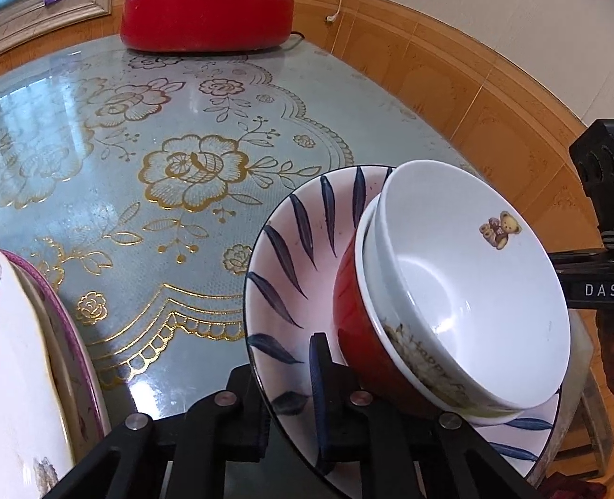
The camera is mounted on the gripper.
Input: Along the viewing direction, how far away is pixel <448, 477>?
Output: 0.046 m
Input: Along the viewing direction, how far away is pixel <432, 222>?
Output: 0.152 m
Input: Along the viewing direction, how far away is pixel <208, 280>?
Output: 0.159 m
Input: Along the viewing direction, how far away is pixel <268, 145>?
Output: 0.259 m
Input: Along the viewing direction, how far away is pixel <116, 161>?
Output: 0.199 m
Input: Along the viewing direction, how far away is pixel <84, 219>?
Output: 0.158 m
